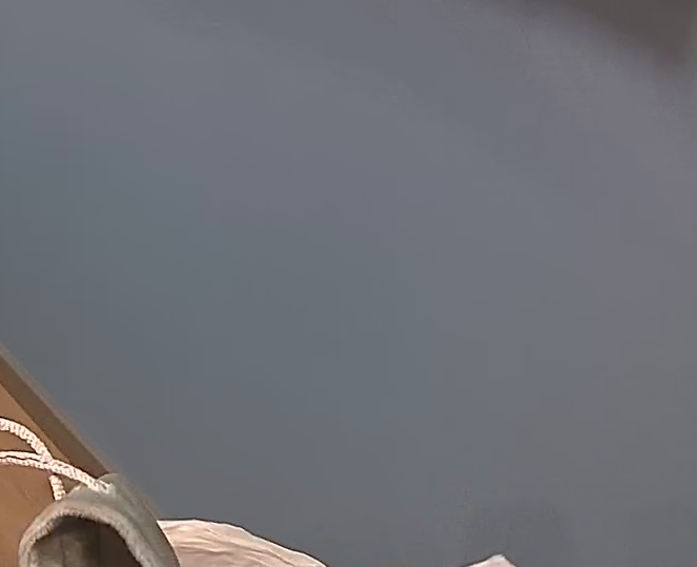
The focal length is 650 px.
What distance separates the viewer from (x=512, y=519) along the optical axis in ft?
1.882

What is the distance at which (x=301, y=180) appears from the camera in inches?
25.35

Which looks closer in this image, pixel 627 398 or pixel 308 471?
pixel 627 398

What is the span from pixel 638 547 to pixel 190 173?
1.966 feet

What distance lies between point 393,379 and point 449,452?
88mm

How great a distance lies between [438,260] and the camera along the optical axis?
22.65 inches

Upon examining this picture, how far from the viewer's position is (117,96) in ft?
2.525

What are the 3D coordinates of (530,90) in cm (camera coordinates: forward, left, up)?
(49.6, -15.0, 15.8)

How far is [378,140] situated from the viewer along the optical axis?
23.01 inches

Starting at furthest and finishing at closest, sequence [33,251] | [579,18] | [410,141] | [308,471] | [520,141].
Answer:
[33,251], [308,471], [410,141], [520,141], [579,18]

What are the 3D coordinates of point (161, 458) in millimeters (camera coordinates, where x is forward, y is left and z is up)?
(873, 264, -245)

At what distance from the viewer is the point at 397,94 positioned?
56.3 cm

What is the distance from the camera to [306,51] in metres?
0.605

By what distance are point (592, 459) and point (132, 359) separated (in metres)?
0.621

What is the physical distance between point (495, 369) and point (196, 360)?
0.391 m

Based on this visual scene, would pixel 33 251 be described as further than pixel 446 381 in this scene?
Yes

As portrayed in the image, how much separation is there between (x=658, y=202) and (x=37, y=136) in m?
0.832

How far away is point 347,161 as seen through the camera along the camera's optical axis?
60.9 centimetres

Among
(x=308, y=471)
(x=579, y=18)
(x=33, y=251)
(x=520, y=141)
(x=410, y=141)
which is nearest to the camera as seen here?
(x=579, y=18)

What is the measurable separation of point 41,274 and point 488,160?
749 millimetres

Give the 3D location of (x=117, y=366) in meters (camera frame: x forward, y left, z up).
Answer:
(0.889, 0.330, -0.115)

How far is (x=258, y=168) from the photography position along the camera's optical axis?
67.1 cm

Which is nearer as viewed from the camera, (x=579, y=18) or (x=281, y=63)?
(x=579, y=18)
